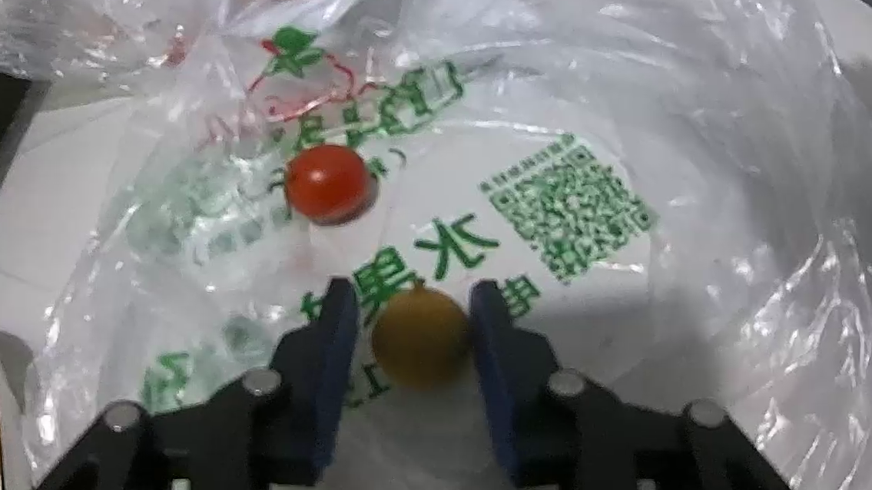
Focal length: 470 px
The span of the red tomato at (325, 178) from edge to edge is 2.8 centimetres.
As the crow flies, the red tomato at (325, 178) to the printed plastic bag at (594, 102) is 10.6 centimetres.
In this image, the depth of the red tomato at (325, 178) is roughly 14.9 centimetres.
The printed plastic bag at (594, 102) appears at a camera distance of 17.2 centimetres.
